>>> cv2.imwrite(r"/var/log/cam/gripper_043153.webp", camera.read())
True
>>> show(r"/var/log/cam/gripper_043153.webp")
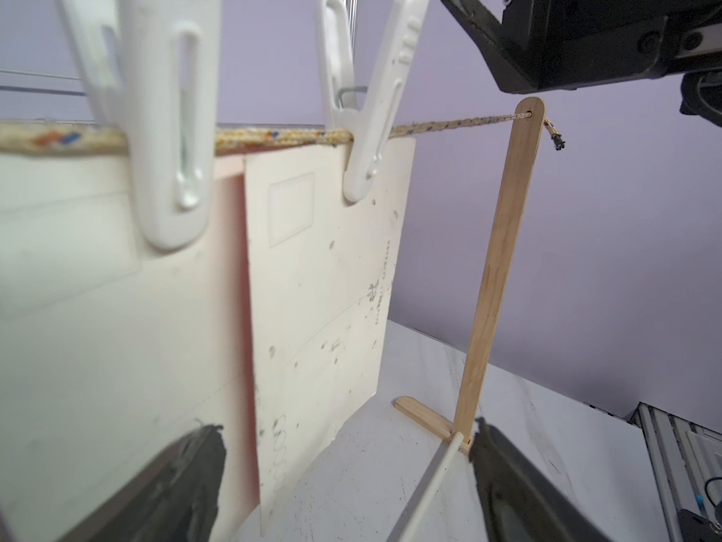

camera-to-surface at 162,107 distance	5.2 cm
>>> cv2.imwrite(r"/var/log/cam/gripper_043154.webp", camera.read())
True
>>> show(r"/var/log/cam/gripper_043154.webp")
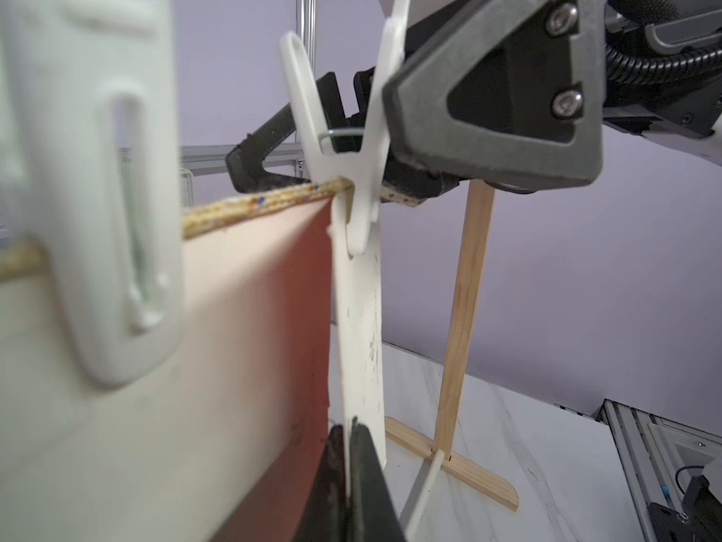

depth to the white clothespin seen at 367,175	9.1 cm
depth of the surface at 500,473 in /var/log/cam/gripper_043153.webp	8.2 cm
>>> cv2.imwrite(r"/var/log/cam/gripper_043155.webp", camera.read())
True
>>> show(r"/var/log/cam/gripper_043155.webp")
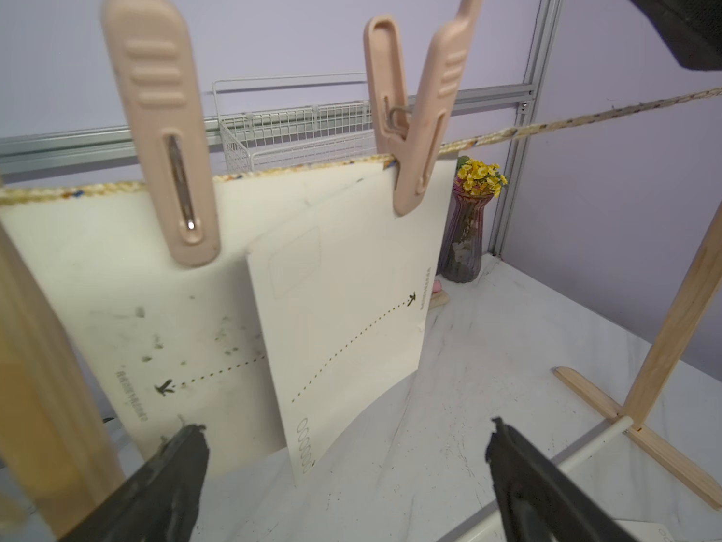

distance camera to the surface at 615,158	66.7 cm
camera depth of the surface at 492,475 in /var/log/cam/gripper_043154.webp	50.0 cm
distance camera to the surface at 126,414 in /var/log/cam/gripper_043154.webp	5.8 cm
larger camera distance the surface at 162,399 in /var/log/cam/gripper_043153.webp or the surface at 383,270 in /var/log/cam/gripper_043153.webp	the surface at 383,270 in /var/log/cam/gripper_043153.webp
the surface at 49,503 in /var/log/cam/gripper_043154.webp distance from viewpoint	5.2 cm
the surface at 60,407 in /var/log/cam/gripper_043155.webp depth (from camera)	8.7 cm
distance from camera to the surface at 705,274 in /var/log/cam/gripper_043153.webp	54.7 cm
